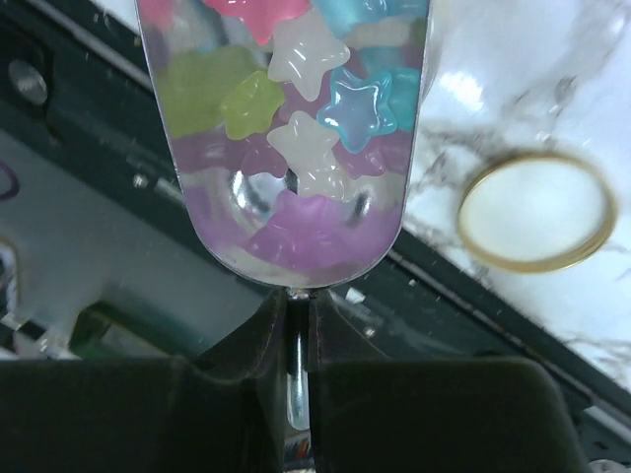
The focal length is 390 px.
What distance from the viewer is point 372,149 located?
11.8cm

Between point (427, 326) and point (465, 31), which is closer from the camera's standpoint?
point (465, 31)

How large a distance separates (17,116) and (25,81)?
0.045 meters

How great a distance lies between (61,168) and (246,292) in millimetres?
200

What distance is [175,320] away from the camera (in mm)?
460

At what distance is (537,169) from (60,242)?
0.464m

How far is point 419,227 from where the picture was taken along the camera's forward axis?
272mm

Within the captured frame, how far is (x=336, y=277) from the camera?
0.126 meters

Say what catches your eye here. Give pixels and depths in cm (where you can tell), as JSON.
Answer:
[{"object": "clear scoop", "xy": [246, 222]}, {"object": "gold round lid", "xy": [537, 209], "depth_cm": 23.4}]

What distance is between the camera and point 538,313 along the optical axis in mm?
290

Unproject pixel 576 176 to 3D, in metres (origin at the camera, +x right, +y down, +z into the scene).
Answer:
(0.145, -0.035, 0.215)

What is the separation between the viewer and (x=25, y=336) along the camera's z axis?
0.598 metres

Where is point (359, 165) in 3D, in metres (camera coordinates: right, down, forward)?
(0.013, -0.023, 0.121)

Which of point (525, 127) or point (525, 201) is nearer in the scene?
point (525, 127)

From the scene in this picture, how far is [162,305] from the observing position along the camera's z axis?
0.447m

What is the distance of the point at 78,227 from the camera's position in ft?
1.299

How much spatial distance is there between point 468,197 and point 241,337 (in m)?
0.191

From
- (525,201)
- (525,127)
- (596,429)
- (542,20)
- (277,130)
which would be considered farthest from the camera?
(596,429)
